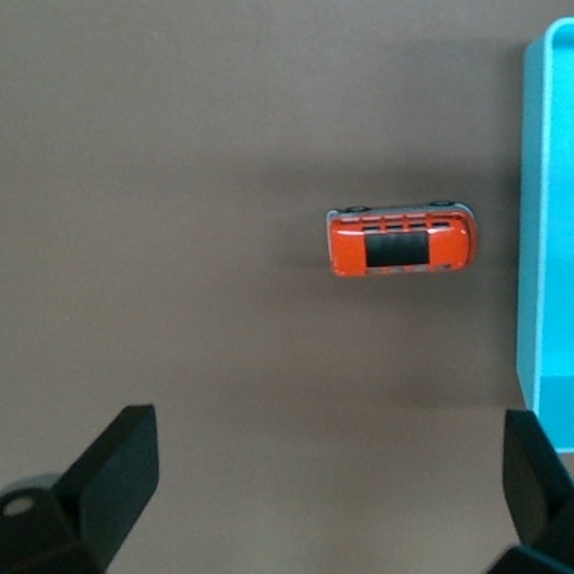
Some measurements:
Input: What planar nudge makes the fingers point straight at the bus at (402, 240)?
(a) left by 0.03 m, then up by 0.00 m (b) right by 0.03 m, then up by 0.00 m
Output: b
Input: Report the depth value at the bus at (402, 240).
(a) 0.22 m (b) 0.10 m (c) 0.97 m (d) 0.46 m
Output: d
